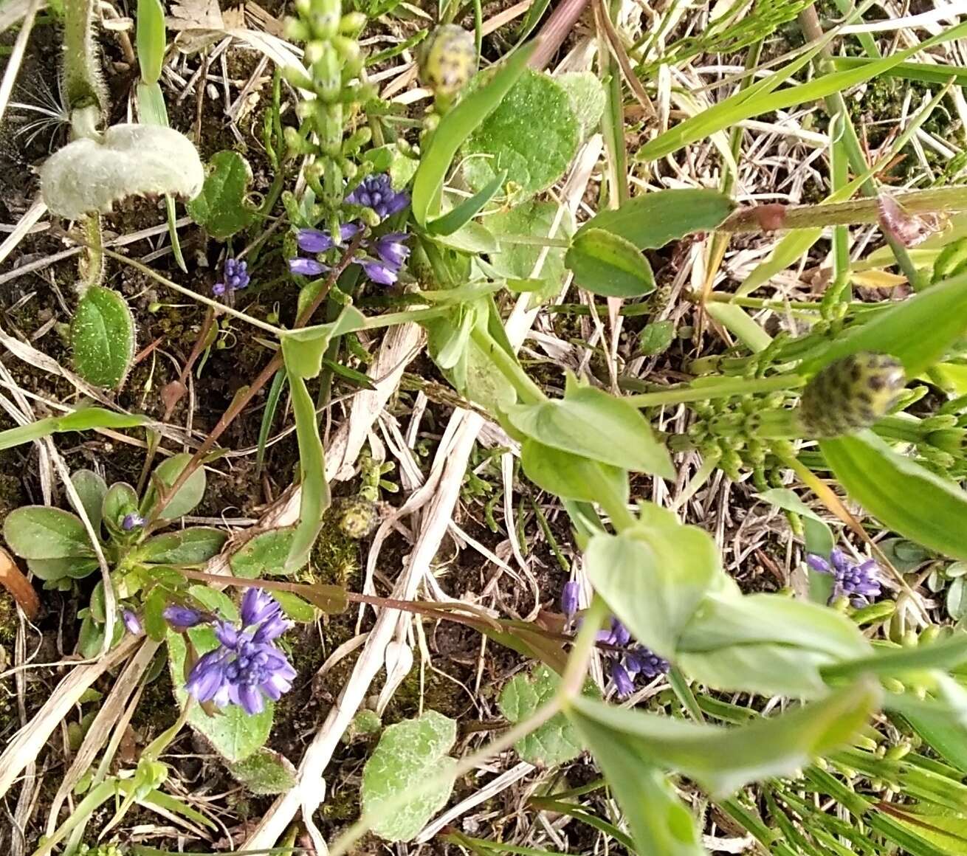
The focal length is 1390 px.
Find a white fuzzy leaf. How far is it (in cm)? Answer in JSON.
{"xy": [120, 170], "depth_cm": 18.0}
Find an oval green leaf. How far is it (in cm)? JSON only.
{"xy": [461, 130], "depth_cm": 17.0}
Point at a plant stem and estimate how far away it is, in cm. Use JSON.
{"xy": [256, 381], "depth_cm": 21.1}
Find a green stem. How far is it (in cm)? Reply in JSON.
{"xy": [717, 389], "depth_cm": 18.0}
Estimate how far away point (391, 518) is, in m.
0.24
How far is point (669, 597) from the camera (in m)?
0.15
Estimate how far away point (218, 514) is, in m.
0.23
